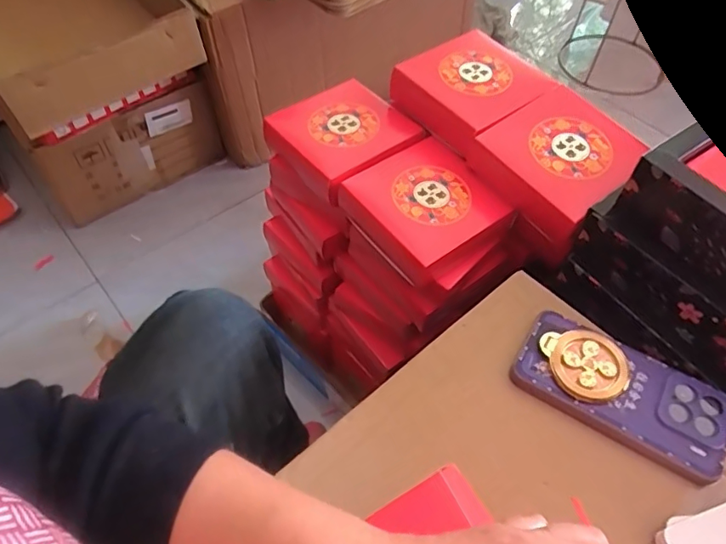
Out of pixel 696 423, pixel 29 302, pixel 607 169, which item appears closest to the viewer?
pixel 696 423

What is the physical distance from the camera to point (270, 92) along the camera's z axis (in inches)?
42.65

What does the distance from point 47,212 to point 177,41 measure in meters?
0.479

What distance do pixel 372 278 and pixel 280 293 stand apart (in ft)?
0.777

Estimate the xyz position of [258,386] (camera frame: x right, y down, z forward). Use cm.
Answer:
(-8.6, 9.4, 42.2)

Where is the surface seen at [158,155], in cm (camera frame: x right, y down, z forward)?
(-41.8, -23.9, 105.3)

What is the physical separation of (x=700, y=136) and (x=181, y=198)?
978mm

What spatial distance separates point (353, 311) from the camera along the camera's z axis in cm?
67.5

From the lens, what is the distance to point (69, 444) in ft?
0.808

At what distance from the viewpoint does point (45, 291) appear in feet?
3.290

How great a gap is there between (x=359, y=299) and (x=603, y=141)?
0.329 meters

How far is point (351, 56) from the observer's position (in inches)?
42.30

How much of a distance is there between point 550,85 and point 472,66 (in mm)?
87

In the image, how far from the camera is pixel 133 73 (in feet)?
2.650

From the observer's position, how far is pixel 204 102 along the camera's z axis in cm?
104.5

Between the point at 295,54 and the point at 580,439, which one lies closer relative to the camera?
the point at 580,439

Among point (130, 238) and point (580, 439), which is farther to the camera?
point (130, 238)

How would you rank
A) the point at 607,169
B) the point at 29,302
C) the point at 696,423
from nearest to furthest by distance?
the point at 696,423, the point at 607,169, the point at 29,302

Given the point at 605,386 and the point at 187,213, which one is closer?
the point at 605,386

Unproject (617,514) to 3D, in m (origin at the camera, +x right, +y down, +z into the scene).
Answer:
(0.173, 0.165, 0.350)

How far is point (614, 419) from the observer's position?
1.230 feet

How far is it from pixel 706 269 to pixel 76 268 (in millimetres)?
1026

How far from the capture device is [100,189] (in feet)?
3.331
